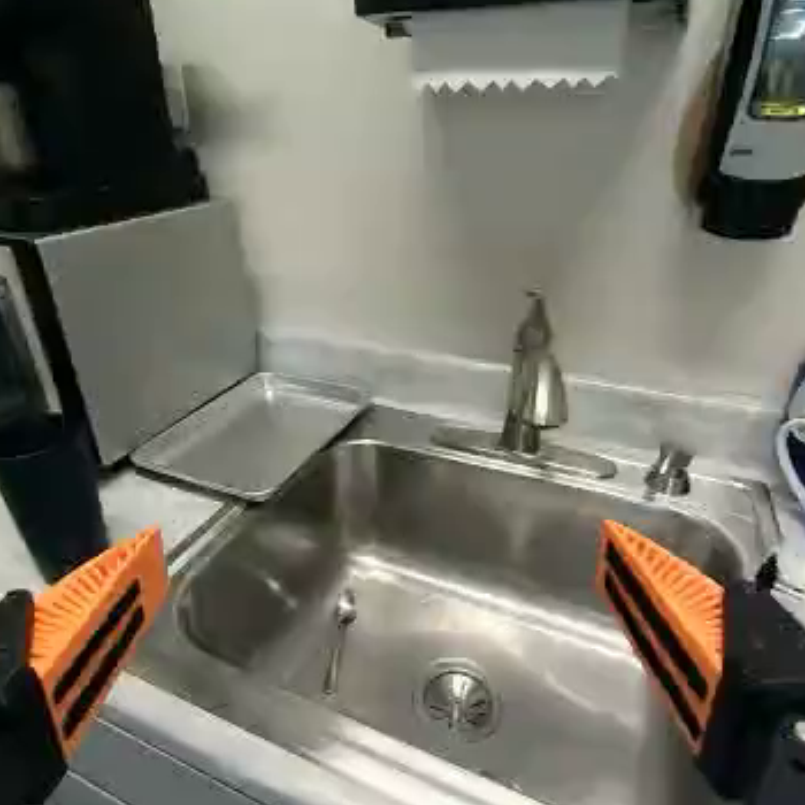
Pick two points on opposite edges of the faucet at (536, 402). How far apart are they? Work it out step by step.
Physical span ≈ 17.6 cm
Edge pixels: (529, 454), (549, 325)
Apparent span = √((549 − 529)² + (454 − 325)²) = 131 px
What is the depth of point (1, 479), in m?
0.488
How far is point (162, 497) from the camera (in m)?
0.687
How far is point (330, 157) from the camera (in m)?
0.804
